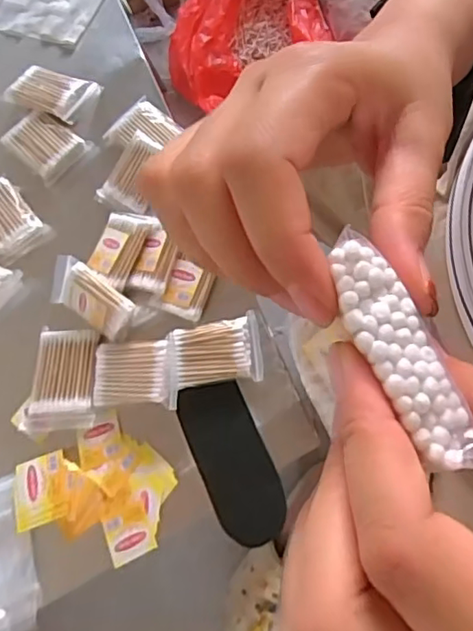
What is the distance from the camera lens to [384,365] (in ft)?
0.461

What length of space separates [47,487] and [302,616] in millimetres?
495

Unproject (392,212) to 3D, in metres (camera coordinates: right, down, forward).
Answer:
(0.046, -0.030, 0.158)

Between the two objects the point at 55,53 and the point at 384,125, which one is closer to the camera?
the point at 384,125

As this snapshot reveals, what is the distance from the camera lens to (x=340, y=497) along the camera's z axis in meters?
0.145

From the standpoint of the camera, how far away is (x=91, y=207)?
25.35 inches

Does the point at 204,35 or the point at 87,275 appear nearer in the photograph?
the point at 87,275

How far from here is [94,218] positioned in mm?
646

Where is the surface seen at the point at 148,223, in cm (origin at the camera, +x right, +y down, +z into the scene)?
(-8.8, -10.0, 59.2)

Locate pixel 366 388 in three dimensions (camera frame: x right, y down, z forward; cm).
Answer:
(3.3, 1.6, 14.3)

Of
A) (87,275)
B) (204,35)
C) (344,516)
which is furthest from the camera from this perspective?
(204,35)

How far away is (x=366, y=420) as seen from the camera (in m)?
0.139

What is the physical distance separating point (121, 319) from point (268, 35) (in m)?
0.745

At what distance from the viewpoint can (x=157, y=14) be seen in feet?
3.482

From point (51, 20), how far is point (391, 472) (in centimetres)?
72.0

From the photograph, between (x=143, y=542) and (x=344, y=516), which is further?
(x=143, y=542)

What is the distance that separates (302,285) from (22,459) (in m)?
0.524

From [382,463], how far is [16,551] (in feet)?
1.756

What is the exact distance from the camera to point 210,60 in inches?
39.47

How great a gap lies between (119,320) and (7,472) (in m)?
0.163

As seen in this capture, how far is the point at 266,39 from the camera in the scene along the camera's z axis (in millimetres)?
1032

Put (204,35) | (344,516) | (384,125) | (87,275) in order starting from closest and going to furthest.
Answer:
(344,516), (384,125), (87,275), (204,35)

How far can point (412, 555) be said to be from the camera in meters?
0.123
